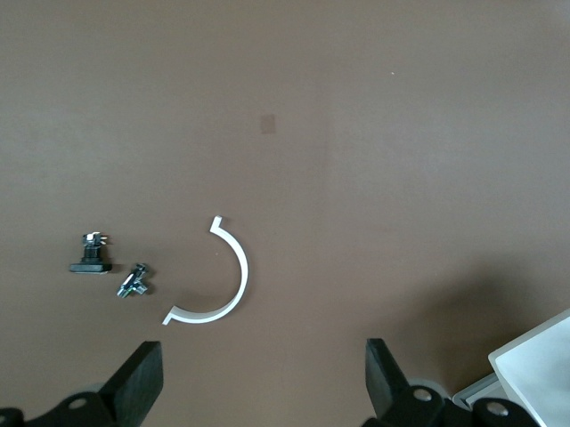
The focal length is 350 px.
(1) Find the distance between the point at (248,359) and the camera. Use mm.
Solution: 584 millimeters
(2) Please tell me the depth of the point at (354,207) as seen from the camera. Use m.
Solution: 0.567 meters
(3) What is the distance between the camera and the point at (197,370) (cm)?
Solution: 58.2 centimeters
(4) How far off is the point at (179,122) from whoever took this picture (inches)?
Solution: 21.4 inches
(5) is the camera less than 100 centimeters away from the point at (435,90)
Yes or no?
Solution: Yes
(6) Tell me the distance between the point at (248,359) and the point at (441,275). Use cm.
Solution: 35.8 centimeters
